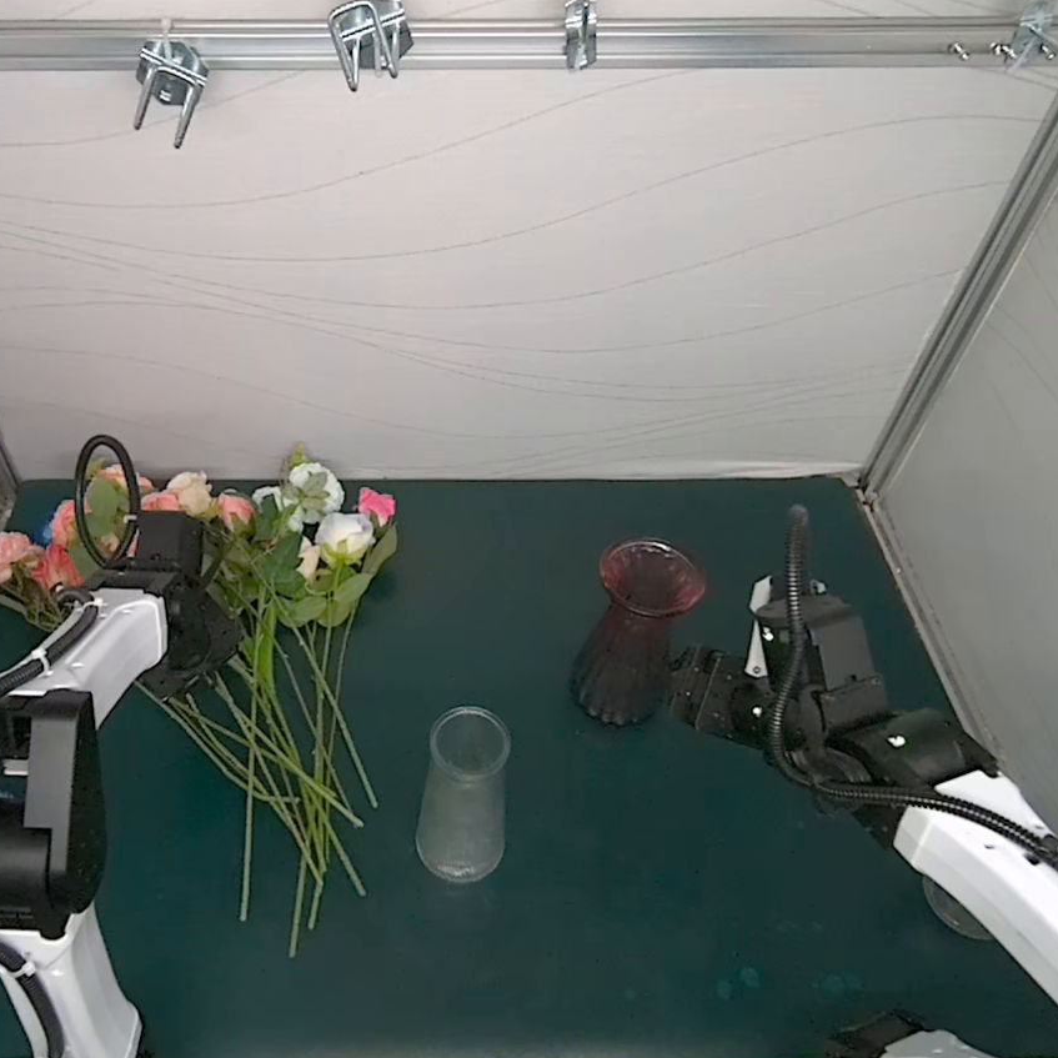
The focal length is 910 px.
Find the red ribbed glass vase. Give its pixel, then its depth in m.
(625, 685), 0.950 m
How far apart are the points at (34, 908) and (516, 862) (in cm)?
51.7
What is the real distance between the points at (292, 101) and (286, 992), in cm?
84.4
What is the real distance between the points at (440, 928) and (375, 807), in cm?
13.4
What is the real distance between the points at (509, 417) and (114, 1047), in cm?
85.0
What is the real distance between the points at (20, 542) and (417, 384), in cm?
52.2
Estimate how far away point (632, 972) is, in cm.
84.0
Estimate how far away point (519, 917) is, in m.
0.867
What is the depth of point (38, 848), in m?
0.502
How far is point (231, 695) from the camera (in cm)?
97.6
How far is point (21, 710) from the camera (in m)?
0.536
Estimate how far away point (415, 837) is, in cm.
91.4
